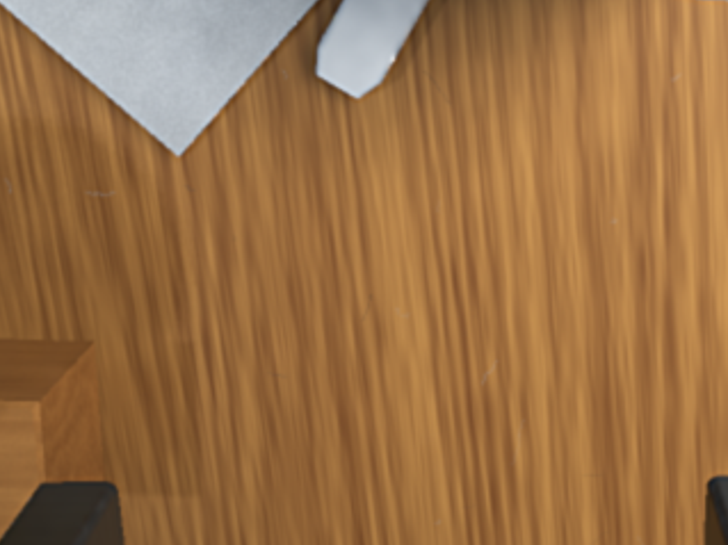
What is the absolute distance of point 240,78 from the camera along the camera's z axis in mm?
312

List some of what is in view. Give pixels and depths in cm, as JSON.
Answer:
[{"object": "plug", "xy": [384, 3], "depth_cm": 29.8}]

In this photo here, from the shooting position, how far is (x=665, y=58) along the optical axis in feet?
0.990

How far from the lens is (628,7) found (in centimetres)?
29.9

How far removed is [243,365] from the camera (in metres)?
0.338
